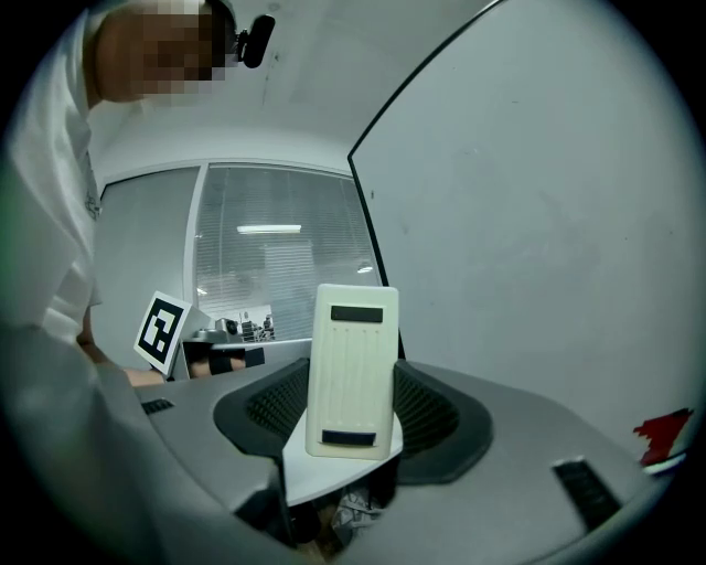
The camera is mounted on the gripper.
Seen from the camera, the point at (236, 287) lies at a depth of 83.6 centimetres.
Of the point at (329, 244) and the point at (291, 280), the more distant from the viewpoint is the point at (329, 244).
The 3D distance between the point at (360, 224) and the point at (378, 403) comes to 137.5 centimetres.
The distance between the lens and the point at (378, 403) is 9.4 centimetres.
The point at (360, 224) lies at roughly 135.7 centimetres from the camera.
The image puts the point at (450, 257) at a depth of 27.4 centimetres.
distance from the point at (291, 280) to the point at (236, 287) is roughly 32.9 centimetres
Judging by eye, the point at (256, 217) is 97.3 centimetres from the camera.
